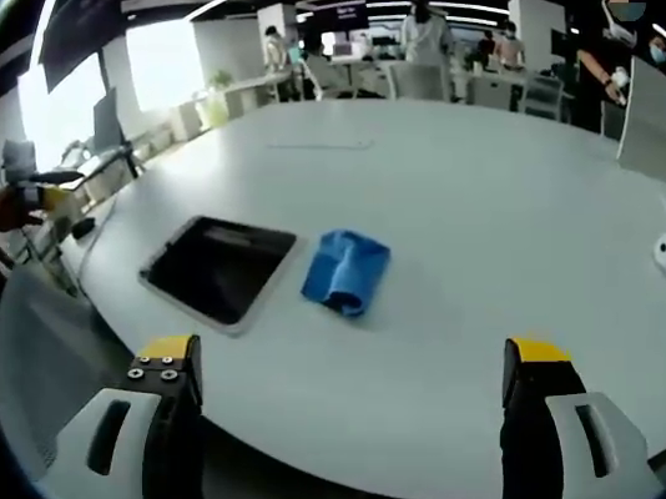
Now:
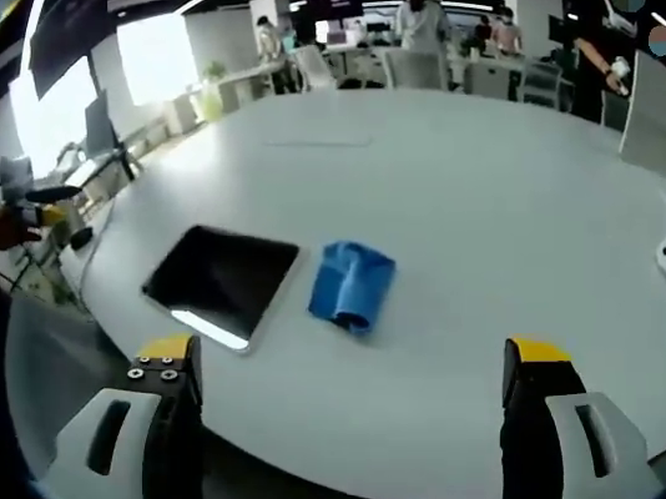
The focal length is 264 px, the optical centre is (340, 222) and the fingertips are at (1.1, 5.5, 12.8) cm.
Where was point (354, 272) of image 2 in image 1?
[349, 257]
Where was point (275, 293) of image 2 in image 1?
[269, 278]
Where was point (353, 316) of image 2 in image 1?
[347, 296]
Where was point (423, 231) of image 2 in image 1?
[419, 224]
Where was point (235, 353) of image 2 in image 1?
[227, 333]
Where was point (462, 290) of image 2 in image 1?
[457, 279]
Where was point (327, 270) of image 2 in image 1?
[322, 257]
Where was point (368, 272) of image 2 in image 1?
[363, 259]
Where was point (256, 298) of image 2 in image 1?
[251, 282]
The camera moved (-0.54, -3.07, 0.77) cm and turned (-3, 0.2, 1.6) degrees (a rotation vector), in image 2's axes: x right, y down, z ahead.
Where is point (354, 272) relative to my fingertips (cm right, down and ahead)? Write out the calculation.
In image 1: (349, 257)
Lens distortion: small
Without the rotation = (349, 257) rotated by (3, -0.2, -1.6) degrees = (349, 243)
Parallax in y = 243 - 272 = -29 px
Pixels from centre = 243 - 222 = 21 px
Depth = (focal length * move down - pixels from centre * move ahead) / parallax = (264 * (-3.07) - 21 * 0.77) / (-29) = (-810.48 - 16.17) / (-29) = -826.65 / (-29) = 28.5 cm
Right of the camera = (x - centre x) * depth / focal length = (354 - 340) * 28.5 / 264 = 1.5 cm
Down from the camera = (y - centre y) * depth / focal length = (272 - 222) * 28.5 / 264 = 5.4 cm
From the fingertips = (right, down, depth) - fingertips = (1.5, 5.4, 28.5) - (1.1, 5.5, 12.8) = (0.4, -0.1, 15.7) cm
Between the fingers? no
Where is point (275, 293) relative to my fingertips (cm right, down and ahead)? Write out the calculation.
In image 1: (269, 278)
Lens distortion: too large to triangulate
Depth ≈ 28.9 cm
Right of the camera ≈ -7.6 cm
Down from the camera ≈ 8.2 cm
From the fingertips = (right, down, depth) - fingertips = (-7.6, 8.2, 28.9) - (1.1, 5.5, 12.8) = (-8.7, 2.7, 16.1) cm
Between the fingers? no
